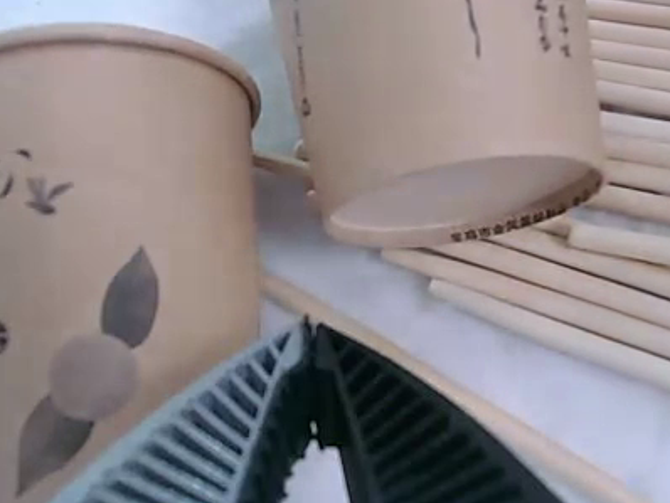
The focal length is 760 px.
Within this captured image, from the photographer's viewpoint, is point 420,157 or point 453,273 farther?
point 453,273

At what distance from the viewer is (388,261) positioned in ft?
0.543

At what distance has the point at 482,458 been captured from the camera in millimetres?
102

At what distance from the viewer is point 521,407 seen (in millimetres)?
153

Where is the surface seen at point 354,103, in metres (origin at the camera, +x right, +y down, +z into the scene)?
(0.003, -0.023, 0.118)

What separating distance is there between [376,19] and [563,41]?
0.030 m

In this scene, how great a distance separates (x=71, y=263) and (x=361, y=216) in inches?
1.93

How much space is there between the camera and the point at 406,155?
11.4cm

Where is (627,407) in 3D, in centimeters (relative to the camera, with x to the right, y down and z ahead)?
(5.7, 3.0, 15.3)

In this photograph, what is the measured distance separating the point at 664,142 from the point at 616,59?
0.022 metres

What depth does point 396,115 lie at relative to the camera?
115 mm

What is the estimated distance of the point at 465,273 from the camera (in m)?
0.155

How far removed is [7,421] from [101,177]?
0.041m

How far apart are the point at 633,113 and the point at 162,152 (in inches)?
4.10

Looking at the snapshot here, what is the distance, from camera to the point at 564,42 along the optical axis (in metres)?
0.120

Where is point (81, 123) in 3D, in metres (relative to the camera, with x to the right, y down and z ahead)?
(-0.042, -0.021, 0.125)

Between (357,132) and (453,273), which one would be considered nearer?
(357,132)

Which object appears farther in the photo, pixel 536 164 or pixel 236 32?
pixel 236 32

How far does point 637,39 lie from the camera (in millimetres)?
172

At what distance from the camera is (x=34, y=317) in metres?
0.125

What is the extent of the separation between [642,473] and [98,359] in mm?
101
